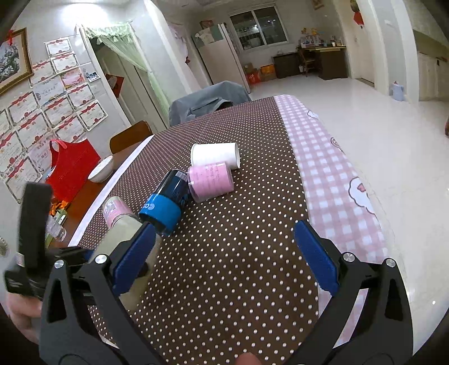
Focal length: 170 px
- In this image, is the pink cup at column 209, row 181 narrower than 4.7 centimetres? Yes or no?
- No
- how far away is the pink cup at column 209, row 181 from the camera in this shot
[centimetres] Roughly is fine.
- Around 28 centimetres
